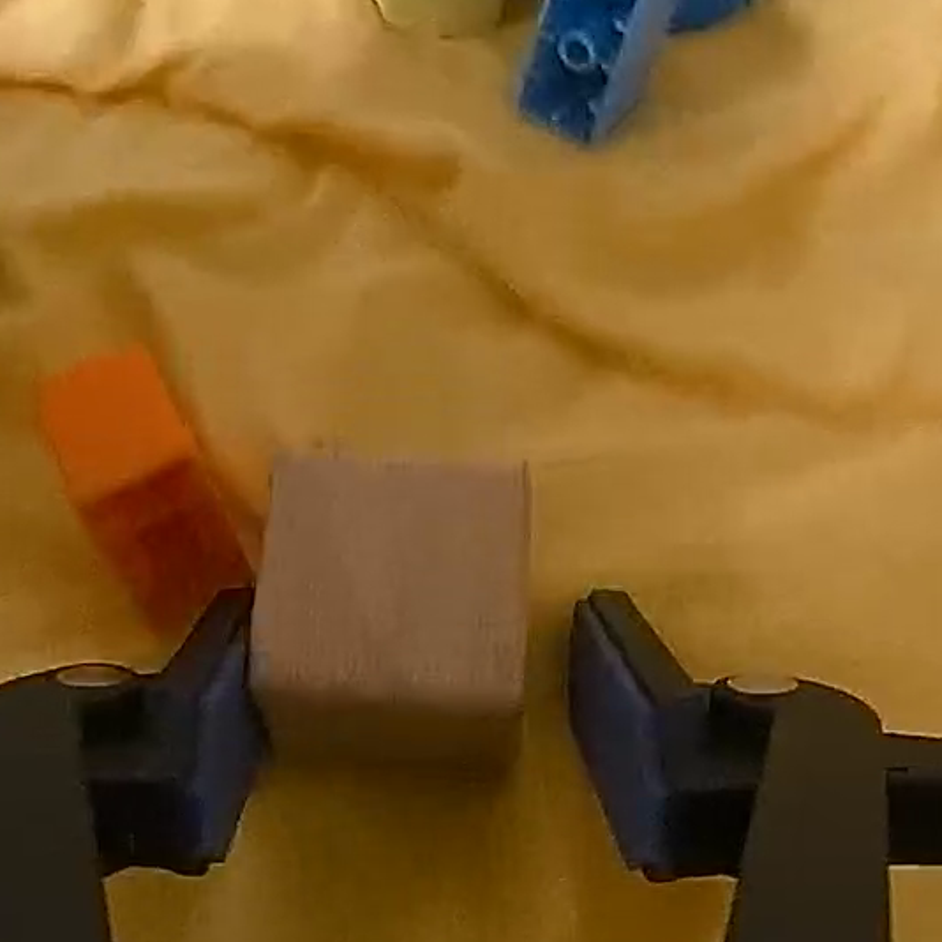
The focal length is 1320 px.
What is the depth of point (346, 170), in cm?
20.7
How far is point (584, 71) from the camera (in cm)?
20.8
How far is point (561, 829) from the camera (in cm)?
14.3
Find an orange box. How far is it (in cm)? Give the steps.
Pixel: (131, 466)
Endpoints: (83, 521), (203, 461)
Span in pixels = √((203 - 83)² + (521 - 461)²) = 134 px
Actual span ≈ 1.6 cm
Depth = focal length · actual span / span in pixels = 1320 · 1.6 / 134 = 15.8 cm
